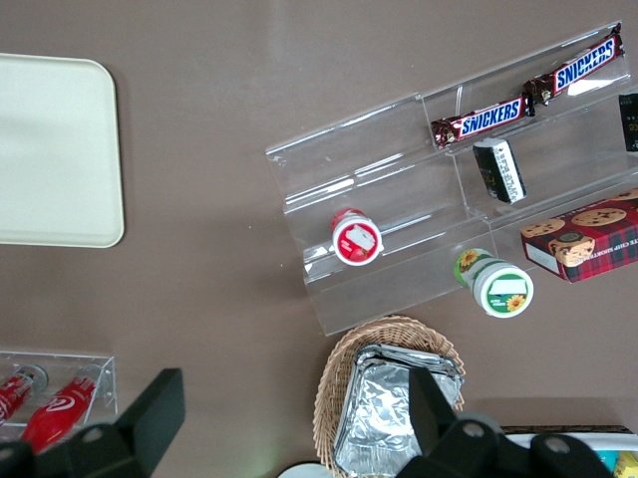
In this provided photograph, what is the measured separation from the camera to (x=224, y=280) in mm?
596

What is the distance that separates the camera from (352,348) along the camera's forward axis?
610 mm

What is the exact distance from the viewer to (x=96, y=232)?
0.569 meters

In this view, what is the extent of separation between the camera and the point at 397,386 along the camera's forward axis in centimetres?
56.2

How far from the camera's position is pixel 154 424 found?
117 millimetres

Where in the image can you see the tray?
(56, 149)

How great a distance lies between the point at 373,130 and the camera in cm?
54.4

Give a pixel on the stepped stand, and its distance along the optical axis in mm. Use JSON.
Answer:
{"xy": [399, 190], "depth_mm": 569}

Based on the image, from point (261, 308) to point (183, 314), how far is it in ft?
0.392

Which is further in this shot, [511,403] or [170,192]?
[511,403]

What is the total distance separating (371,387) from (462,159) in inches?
13.57

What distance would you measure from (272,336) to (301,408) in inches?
5.48

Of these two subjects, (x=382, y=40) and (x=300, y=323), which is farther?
(x=300, y=323)

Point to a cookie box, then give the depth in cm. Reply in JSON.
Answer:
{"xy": [583, 235], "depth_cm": 39.4}

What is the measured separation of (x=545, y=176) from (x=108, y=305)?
0.669m

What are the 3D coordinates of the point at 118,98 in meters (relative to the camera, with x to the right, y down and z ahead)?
(-0.274, -0.183, 0.527)

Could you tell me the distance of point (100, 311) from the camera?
1.981 feet

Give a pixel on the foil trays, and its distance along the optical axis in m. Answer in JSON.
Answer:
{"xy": [393, 408], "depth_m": 0.558}

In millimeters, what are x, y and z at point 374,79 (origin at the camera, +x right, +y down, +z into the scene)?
(66, -211, 531)

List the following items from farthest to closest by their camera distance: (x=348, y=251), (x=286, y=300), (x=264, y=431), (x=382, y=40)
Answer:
(x=264, y=431) → (x=286, y=300) → (x=382, y=40) → (x=348, y=251)

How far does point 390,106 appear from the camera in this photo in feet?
1.763
